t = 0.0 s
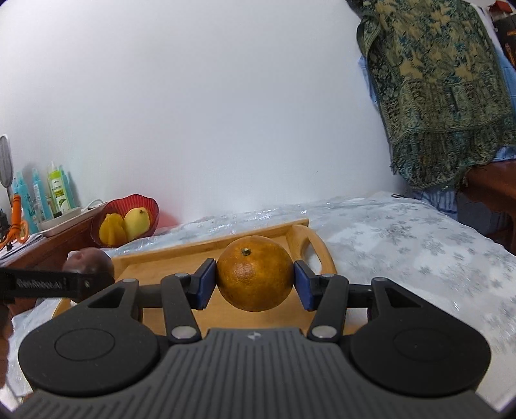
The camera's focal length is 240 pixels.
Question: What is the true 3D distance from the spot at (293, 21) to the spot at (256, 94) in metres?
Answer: 0.27

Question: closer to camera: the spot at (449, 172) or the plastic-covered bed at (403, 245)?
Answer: plastic-covered bed at (403, 245)

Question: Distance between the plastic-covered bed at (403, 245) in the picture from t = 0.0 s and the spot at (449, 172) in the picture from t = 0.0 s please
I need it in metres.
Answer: 0.39

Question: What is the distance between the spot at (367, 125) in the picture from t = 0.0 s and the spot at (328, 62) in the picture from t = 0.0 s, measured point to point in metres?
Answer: 0.21

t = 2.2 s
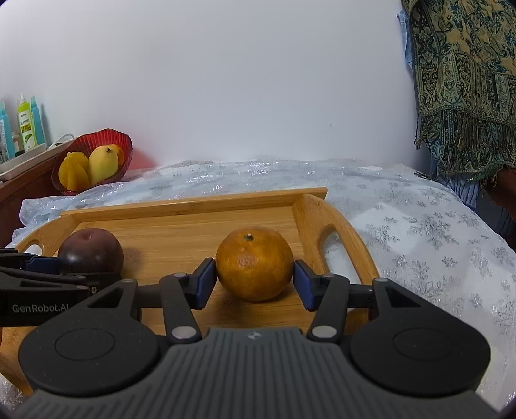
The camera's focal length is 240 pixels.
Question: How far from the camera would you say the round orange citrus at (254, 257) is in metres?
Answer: 0.14

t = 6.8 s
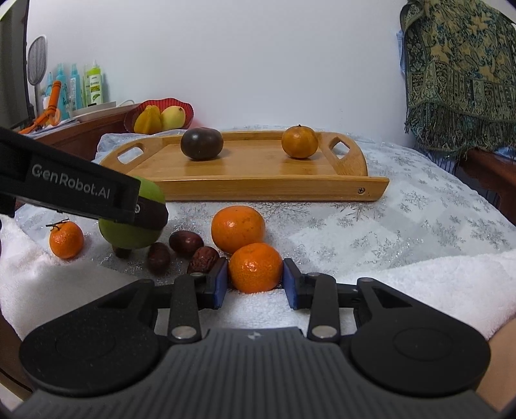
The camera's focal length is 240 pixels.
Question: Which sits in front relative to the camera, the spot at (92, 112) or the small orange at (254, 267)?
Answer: small orange at (254, 267)

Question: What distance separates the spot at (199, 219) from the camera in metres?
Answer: 0.23

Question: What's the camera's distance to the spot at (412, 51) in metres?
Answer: 0.52

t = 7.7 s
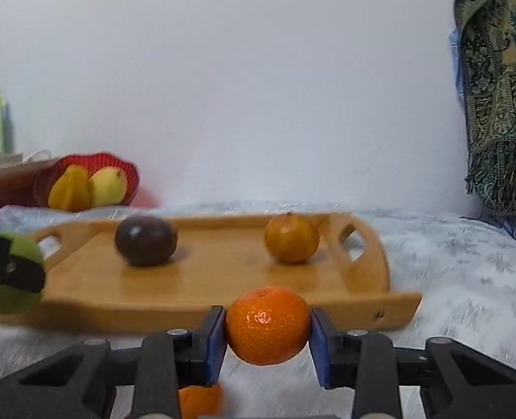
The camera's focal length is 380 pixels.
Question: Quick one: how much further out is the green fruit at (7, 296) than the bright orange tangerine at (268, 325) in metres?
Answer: 0.07

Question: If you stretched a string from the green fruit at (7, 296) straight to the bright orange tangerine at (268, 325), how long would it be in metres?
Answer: 0.17

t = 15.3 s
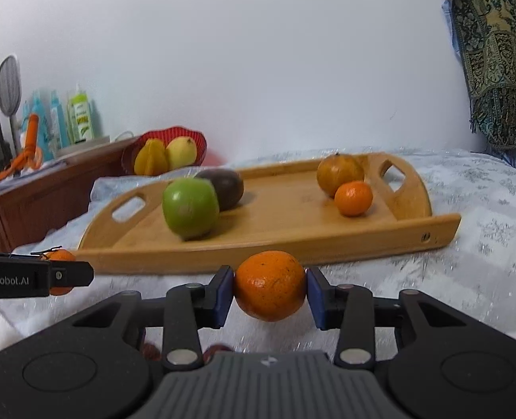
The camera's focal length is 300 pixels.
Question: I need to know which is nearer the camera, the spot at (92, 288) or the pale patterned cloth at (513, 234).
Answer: pale patterned cloth at (513, 234)

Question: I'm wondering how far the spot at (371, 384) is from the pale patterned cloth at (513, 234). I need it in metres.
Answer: 0.25

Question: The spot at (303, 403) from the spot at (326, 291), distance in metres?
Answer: 0.06

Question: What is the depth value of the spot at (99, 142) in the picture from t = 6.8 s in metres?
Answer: 0.50

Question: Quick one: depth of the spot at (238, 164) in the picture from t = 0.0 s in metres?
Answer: 0.68

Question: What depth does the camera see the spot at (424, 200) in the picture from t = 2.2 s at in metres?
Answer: 0.29

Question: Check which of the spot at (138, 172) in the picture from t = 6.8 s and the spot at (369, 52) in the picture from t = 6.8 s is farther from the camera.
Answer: spot at (369, 52) in the picture from t = 6.8 s

